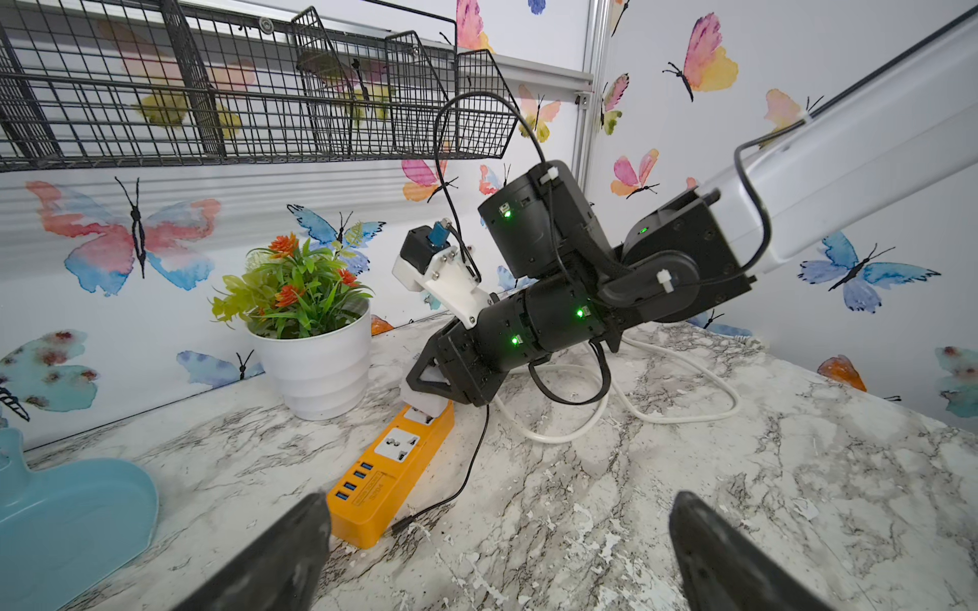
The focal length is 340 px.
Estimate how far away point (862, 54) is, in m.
0.454
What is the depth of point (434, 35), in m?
0.525
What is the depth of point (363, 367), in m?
0.411
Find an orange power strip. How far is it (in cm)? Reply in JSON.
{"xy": [368, 495], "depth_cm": 29.2}
